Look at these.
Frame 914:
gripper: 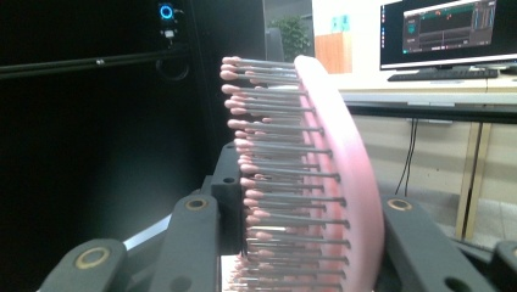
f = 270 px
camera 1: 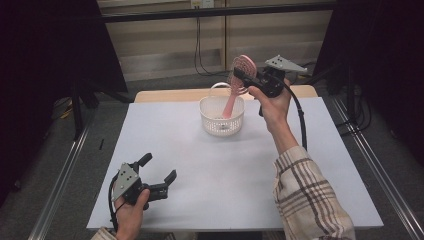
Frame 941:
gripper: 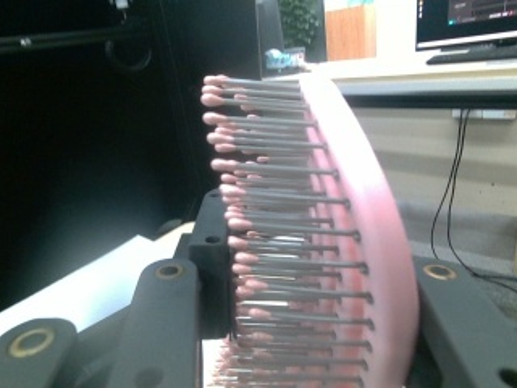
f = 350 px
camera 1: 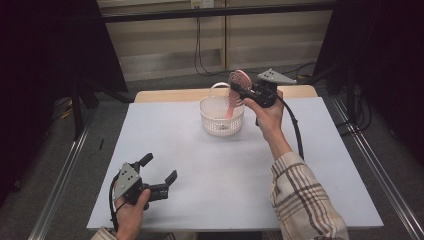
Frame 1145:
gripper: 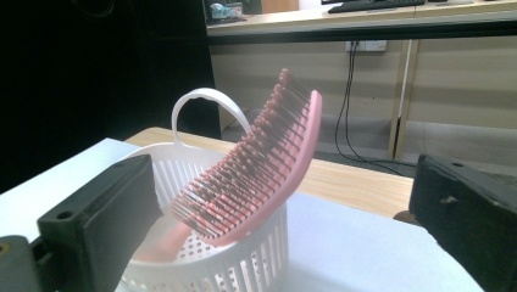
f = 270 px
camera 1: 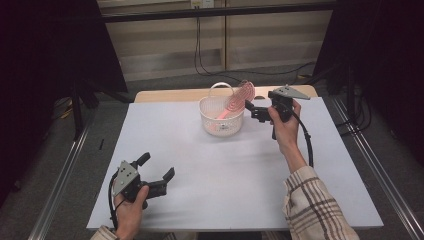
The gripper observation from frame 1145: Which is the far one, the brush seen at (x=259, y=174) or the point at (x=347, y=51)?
The point at (x=347, y=51).
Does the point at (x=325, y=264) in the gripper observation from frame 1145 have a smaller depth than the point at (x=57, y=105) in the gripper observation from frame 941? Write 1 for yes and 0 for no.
1
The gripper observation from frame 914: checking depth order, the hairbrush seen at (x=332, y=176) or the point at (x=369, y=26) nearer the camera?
The hairbrush seen at (x=332, y=176).
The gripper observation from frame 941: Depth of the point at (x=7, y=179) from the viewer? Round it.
~4 feet.
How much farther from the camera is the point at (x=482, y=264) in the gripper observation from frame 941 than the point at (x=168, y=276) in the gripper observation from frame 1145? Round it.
4 feet.
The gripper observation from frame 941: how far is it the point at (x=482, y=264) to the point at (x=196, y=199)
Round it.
~4 feet.
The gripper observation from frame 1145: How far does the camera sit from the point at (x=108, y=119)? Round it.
~5 feet.
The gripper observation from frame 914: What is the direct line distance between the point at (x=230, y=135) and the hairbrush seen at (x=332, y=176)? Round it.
~5 feet.
